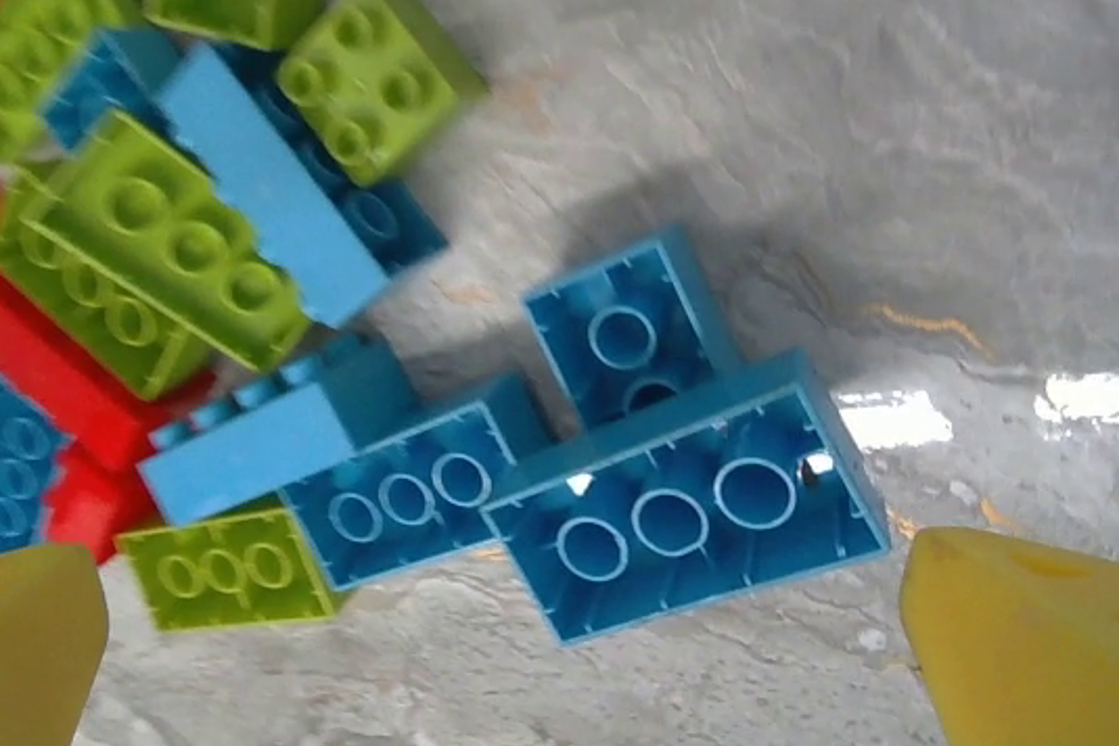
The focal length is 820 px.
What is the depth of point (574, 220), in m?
0.18
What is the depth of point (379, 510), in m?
0.20
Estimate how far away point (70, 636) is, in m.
0.09
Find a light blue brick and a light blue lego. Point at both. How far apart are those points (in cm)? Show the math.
Light blue brick: pixel (632, 329), depth: about 16.6 cm
Light blue lego: pixel (304, 421), depth: about 18.3 cm
Gap in the image plane: about 7.4 cm
Depth gap = 18.3 - 16.6 = 1.7 cm
Distance = sqrt(gap in the image plane^2 + depth gap^2) = sqrt(7.4^2 + 1.7^2) = 7.6 cm
